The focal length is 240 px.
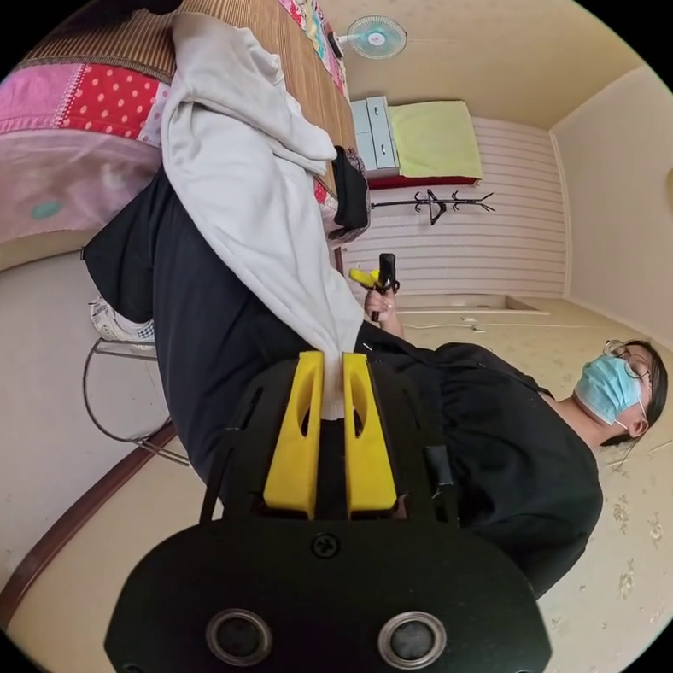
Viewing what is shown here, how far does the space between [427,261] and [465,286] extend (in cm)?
57.9

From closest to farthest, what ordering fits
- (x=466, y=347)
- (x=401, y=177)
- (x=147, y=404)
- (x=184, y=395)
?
(x=184, y=395) → (x=466, y=347) → (x=147, y=404) → (x=401, y=177)

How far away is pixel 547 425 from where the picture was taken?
0.840 ft

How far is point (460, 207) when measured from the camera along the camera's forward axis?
244.3 cm

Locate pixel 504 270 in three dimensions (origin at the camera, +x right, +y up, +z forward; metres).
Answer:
(2.118, 0.882, 2.578)

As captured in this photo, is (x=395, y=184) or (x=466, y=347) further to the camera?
(x=395, y=184)

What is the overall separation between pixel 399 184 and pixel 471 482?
2.998 meters

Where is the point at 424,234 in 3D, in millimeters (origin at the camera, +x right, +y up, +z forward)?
(1049, 1249, 2685)

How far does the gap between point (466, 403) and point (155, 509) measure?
0.819m

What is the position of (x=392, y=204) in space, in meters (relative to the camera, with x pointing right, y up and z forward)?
(0.642, 1.543, 2.552)

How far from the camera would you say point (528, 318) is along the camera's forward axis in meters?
1.728

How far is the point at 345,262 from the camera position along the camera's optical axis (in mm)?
3083

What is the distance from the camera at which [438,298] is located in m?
2.873

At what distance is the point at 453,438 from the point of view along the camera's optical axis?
0.919 feet

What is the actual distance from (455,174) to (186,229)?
9.435 ft

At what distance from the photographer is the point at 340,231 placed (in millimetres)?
1233

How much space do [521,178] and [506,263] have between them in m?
1.154

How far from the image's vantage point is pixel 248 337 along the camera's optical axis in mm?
266

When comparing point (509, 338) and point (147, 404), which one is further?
point (509, 338)

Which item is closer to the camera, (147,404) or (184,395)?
(184,395)

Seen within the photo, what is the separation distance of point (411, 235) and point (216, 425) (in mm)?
3000

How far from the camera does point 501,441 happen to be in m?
0.248

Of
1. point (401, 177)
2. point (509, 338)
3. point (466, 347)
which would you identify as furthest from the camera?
point (401, 177)
